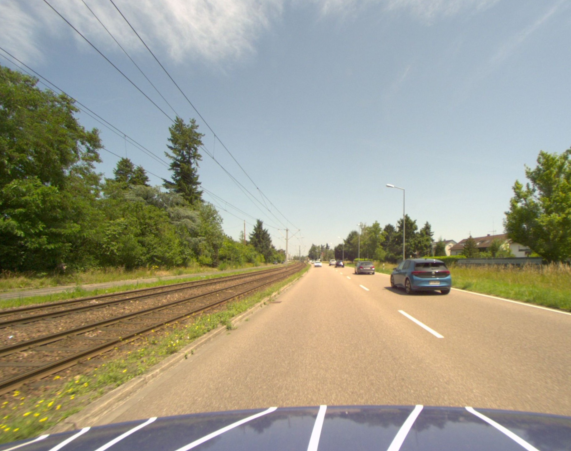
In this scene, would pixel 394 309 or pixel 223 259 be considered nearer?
pixel 394 309

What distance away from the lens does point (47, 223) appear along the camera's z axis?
1958 centimetres

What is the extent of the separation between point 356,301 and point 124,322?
24.9 ft

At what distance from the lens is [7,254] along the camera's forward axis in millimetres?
16915

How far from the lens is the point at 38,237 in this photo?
68.6 feet

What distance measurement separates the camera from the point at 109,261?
26017 millimetres

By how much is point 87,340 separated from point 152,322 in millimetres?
1898

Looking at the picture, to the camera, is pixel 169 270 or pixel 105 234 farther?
pixel 169 270

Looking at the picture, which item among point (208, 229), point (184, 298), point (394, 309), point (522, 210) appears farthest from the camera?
point (208, 229)

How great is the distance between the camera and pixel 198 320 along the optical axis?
27.2 feet

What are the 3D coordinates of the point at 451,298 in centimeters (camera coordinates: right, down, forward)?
(677, 294, 1044)

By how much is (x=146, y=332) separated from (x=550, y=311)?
36.8 ft

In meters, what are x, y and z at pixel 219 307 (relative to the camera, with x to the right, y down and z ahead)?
(-2.30, 2.97, 10.24)

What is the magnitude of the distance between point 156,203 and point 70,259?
16622mm

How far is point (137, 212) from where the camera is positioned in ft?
96.4

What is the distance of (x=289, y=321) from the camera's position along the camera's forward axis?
775cm

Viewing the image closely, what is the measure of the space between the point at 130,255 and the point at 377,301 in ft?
75.2

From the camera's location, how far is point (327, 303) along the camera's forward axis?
10.7 m

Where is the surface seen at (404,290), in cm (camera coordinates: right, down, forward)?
(529, 289, 1170)

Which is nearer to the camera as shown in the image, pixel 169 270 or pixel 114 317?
pixel 114 317

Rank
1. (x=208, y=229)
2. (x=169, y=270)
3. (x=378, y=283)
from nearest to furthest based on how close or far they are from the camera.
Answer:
(x=378, y=283) → (x=169, y=270) → (x=208, y=229)

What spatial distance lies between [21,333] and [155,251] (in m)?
23.8

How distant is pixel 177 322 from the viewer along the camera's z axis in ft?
24.5
